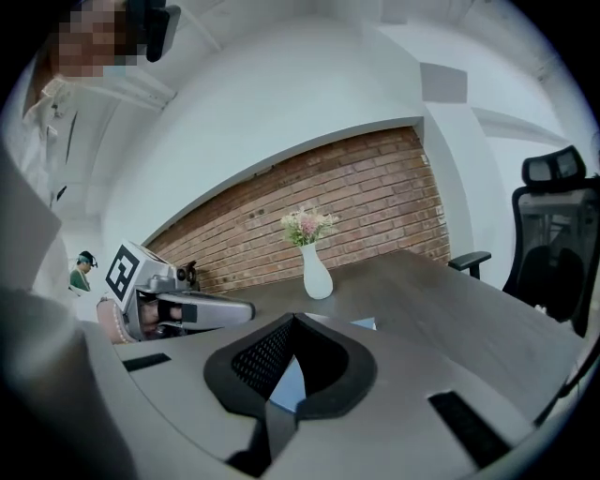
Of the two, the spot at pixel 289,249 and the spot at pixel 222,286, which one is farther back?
the spot at pixel 222,286
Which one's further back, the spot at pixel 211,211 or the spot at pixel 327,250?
the spot at pixel 211,211
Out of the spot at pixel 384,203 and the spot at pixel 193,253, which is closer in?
the spot at pixel 384,203
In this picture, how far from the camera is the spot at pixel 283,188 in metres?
0.804 m
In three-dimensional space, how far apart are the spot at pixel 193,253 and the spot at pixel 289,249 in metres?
0.831 m
